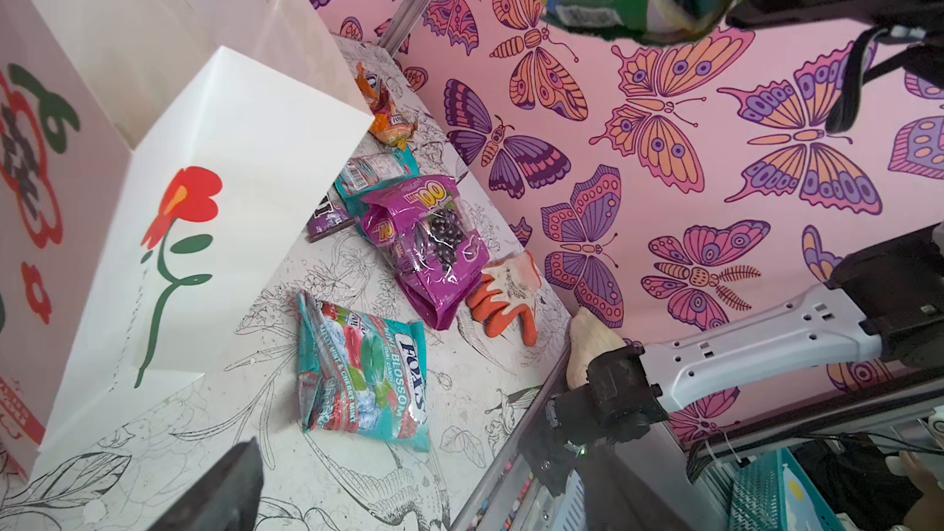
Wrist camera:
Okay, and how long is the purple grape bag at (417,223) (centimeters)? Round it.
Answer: 16
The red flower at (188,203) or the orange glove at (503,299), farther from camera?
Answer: orange glove
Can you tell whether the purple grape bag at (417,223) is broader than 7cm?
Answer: Yes
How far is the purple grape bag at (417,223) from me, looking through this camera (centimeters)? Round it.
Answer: 48
